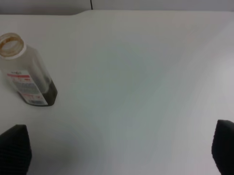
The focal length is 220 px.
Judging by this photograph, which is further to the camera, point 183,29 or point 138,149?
point 183,29

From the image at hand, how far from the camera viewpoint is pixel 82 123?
1.236ft

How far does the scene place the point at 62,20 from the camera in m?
0.545

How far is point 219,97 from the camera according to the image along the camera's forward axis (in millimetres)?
397

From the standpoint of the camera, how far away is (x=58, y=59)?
0.468m

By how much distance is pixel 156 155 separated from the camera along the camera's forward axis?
13.38 inches

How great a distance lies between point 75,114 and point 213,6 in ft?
1.397

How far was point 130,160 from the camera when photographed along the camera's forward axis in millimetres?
336

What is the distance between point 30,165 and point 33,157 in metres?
0.013

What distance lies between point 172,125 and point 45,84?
21.7 cm

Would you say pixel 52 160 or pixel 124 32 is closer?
pixel 52 160

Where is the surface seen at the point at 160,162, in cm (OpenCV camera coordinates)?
(6.7, 11.2, 33.3)

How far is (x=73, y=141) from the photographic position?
35.8 centimetres

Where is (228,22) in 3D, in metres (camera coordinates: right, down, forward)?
(0.258, -0.153, 0.514)

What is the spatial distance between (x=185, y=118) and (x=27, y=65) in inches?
10.37

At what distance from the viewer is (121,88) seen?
416mm
